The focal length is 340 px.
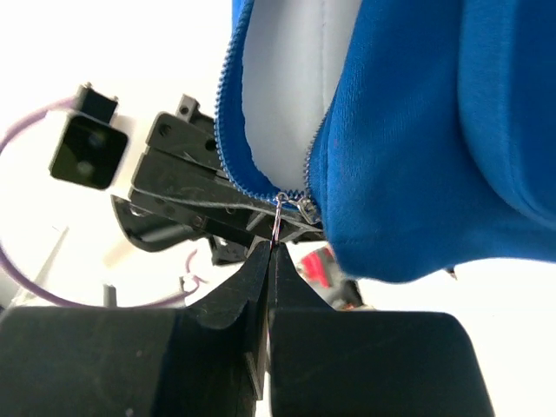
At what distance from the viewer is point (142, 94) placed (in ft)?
1.948

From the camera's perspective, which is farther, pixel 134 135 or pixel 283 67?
pixel 134 135

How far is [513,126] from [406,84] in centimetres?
3.1

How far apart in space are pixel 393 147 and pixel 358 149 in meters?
0.011

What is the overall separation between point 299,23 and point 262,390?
0.107m

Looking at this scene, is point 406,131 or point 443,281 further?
point 443,281

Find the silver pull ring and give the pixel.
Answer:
[276, 224]

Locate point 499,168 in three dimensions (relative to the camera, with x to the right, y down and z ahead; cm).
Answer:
(6.0, -1.1, 9.4)

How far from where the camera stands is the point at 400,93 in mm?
101

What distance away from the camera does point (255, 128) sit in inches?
5.18

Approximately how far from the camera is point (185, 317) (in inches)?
1.39

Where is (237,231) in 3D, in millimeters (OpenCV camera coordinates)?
(-33, 18, 237)

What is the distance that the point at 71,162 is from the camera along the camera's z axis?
0.202m

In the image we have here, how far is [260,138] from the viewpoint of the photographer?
134 mm

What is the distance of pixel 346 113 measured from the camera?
0.103m

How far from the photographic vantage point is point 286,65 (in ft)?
0.388

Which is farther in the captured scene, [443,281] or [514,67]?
[443,281]

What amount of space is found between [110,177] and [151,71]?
438mm
